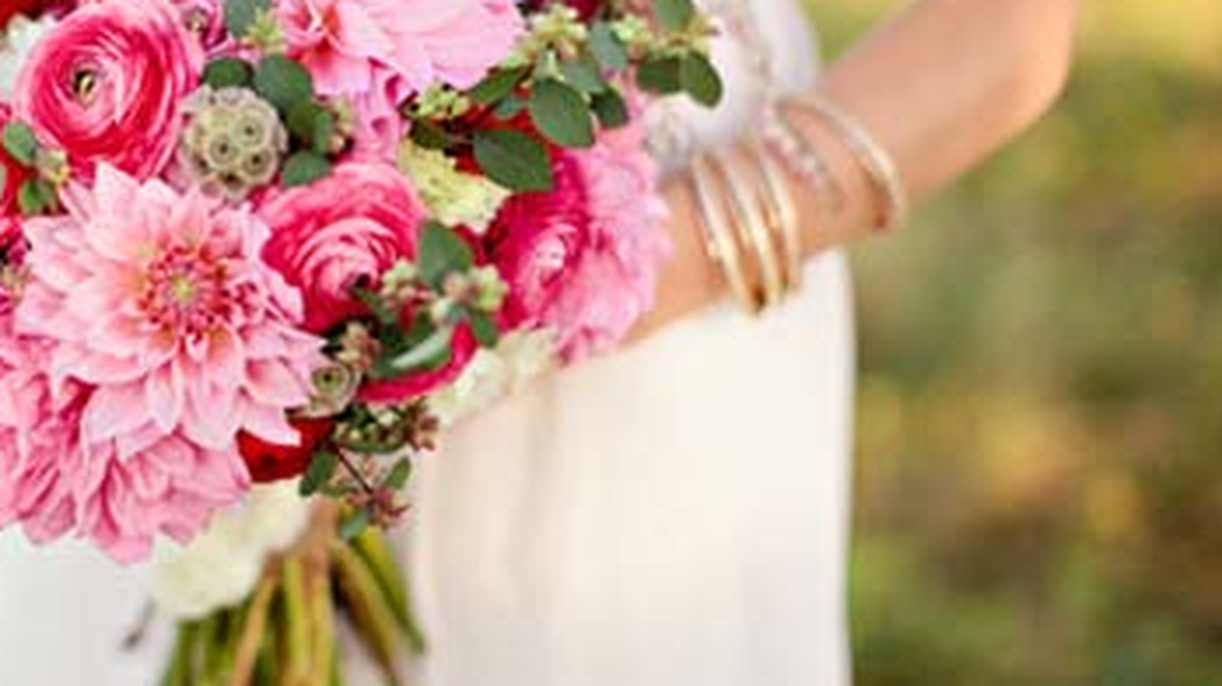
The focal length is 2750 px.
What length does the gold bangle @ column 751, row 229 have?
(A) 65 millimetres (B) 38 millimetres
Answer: A
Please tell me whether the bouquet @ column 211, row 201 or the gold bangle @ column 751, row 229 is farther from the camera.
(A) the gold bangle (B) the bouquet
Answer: A
